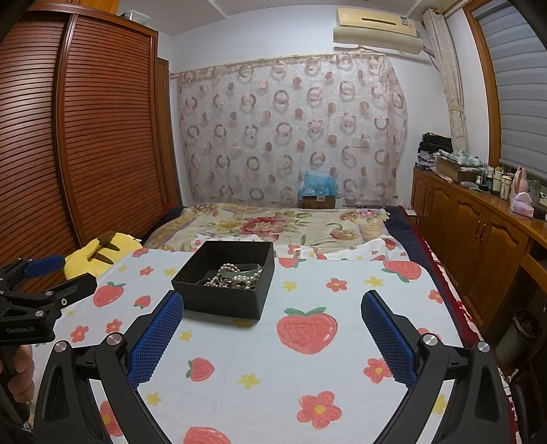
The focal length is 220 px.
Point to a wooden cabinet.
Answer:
(488, 241)

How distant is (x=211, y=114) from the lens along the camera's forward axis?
2.015m

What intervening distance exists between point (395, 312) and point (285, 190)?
1999mm

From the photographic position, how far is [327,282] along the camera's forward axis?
348 millimetres

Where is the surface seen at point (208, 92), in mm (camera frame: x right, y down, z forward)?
(-667, -1346, 1933)

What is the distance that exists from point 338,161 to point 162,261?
1916 mm

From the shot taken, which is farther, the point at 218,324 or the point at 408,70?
the point at 408,70

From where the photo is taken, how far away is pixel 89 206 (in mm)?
756

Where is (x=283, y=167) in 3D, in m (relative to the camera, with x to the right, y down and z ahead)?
(0.098, -0.540, 2.126)

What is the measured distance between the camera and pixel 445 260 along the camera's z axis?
4.224 feet

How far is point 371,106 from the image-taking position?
5.647 ft

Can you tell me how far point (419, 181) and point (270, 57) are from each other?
1.871 meters

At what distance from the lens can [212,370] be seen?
0.208 meters

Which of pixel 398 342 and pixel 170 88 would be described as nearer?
pixel 398 342

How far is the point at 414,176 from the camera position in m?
1.880

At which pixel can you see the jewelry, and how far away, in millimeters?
(238, 275), 333 millimeters

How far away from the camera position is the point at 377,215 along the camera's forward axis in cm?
131.0

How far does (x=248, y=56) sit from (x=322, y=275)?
226.8cm

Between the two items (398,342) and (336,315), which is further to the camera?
(336,315)
